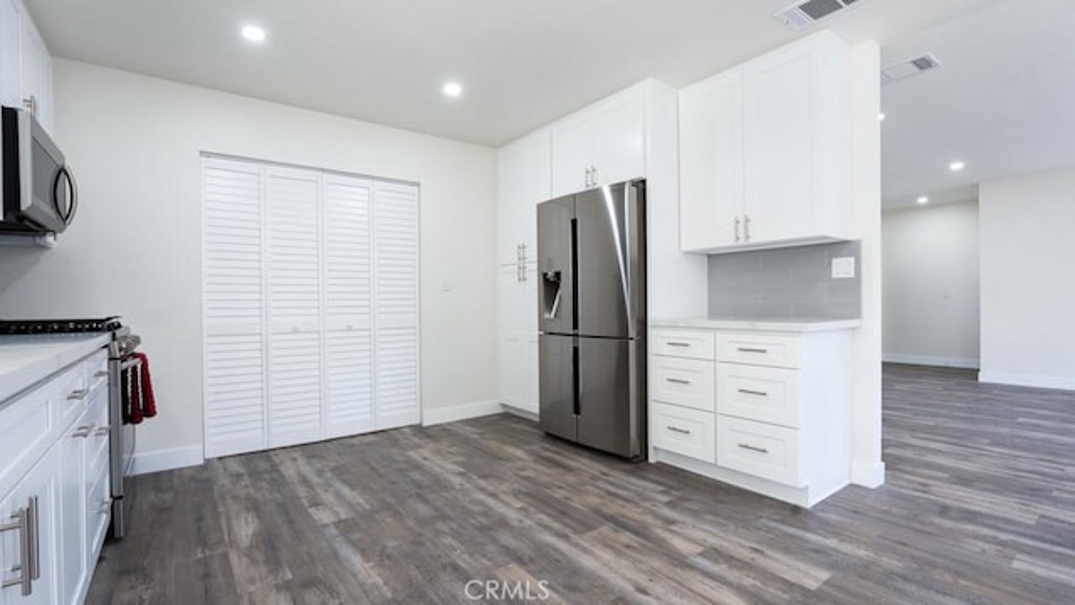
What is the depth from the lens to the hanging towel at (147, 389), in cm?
250.2
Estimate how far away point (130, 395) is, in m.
2.354
